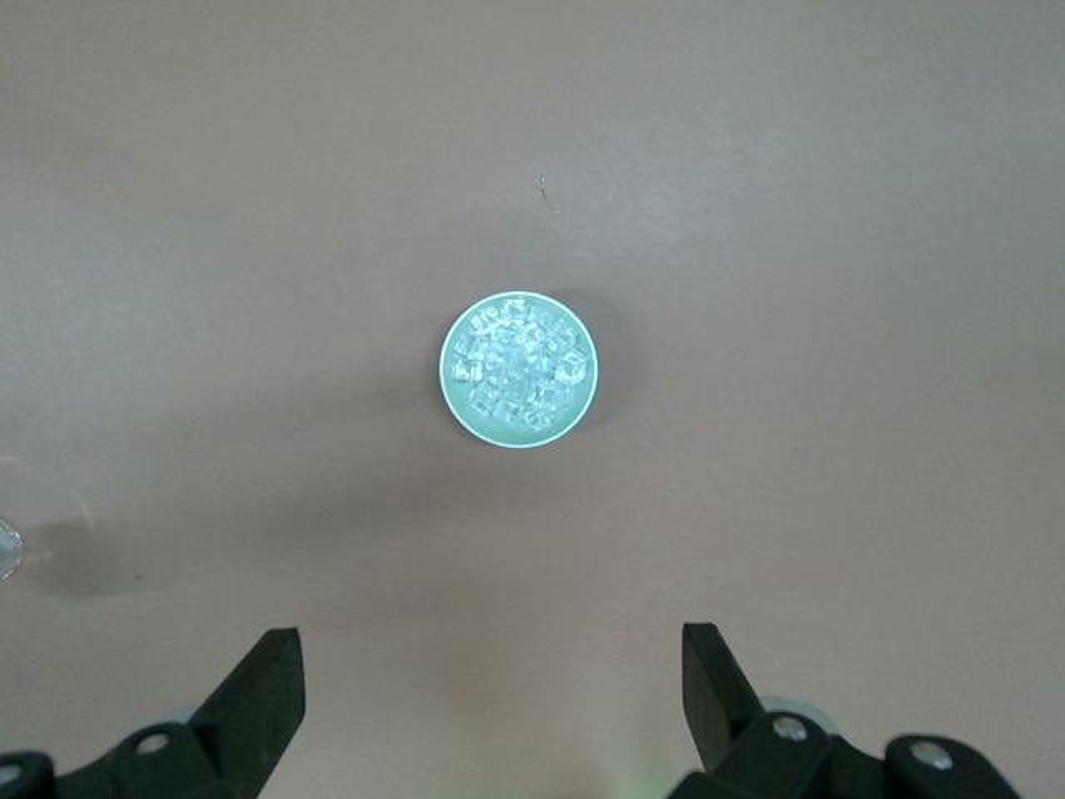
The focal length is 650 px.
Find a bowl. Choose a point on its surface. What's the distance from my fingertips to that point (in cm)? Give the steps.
Where the fingertips would meet: pixel (493, 636), depth ≈ 16.4 cm
Bowl: pixel (458, 398), depth ≈ 56.3 cm
Forward = object depth - fingertip depth = 56.3 - 16.4 = 39.9 cm
Right of the fingertips ≈ -5.7 cm
Down from the fingertips ≈ -6.3 cm
Total distance = √(forward² + right² + down²) = √(39.9² + (-5.7)² + (-6.3)²) = 40.8 cm
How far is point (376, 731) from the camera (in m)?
0.67
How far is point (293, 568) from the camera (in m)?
0.64
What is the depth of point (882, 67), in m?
0.54
